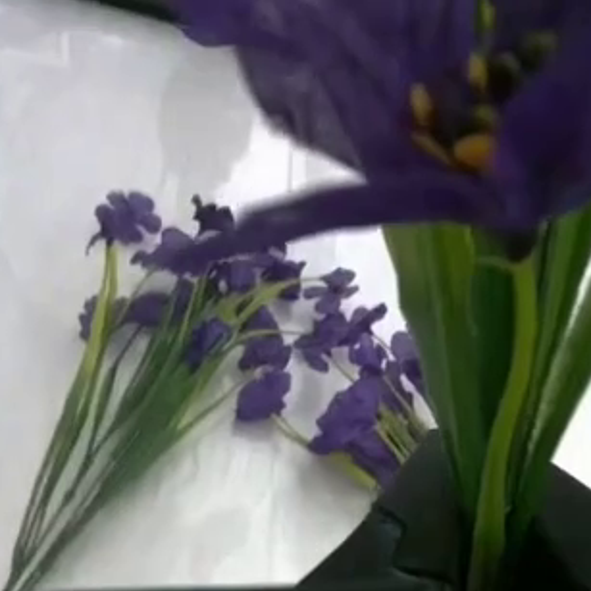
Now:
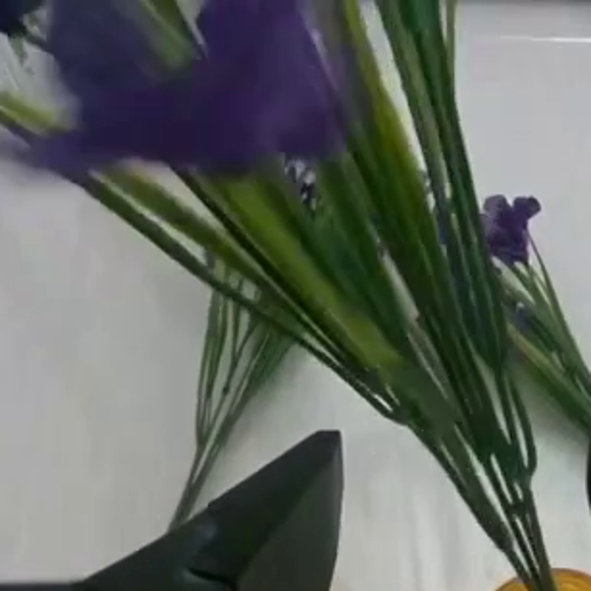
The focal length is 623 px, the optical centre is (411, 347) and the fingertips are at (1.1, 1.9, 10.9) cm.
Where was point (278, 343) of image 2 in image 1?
[152, 440]
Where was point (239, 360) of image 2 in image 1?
[94, 461]
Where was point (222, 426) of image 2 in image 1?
[52, 546]
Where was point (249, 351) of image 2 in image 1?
[109, 450]
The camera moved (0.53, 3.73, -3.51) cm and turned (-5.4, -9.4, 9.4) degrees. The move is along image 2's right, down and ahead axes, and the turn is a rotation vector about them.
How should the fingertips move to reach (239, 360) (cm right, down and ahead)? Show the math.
Same point in image 1: (94, 461)
Lens distortion: small
With the camera's turn undone = (94, 461) rotated by (5.4, 9.4, -9.4) degrees = (233, 434)
Parallax in y = 434 - 360 = 74 px
Pixels from centre = 434 - 347 = 87 px
Depth = (focal length * move down - pixels from centre * move ahead) / parallax = (623 * 3.73 - 87 * (-3.51)) / 74 = (2323.79 - (-305.37)) / 74 = 2629.16 / 74 = 35.5 cm
Right of the camera = (x - centre x) * depth / focal length = (239 - 411) * 35.5 / 623 = -9.8 cm
Down from the camera = (y - centre y) * depth / focal length = (360 - 347) * 35.5 / 623 = 0.7 cm
Offset = (right, down, depth) - fingertips = (-9.8, 0.7, 35.5) - (1.1, 1.9, 10.9) = (-10.9, -1.2, 24.6) cm
Would closing now pinch that exact spot? no
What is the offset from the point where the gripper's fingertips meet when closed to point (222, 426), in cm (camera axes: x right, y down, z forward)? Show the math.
Same point in image 1: (52, 546)
Lens distortion: small
With the camera's turn undone = (52, 546) rotated by (5.4, 9.4, -9.4) degrees = (213, 514)
Parallax in y = 514 - 426 = 88 px
Pixels from centre = 514 - 347 = 167 px
Depth = (focal length * move down - pixels from centre * move ahead) / parallax = (623 * 3.73 - 167 * (-3.51)) / 88 = (2323.79 - (-586.17)) / 88 = 2909.96 / 88 = 33.1 cm
Right of the camera = (x - centre x) * depth / focal length = (222 - 411) * 33.1 / 623 = -10.0 cm
Down from the camera = (y - centre y) * depth / focal length = (426 - 347) * 33.1 / 623 = 4.2 cm
Offset = (right, down, depth) - fingertips = (-10.0, 4.2, 33.1) - (1.1, 1.9, 10.9) = (-11.1, 2.3, 22.2) cm
Would closing now pinch that exact spot? no
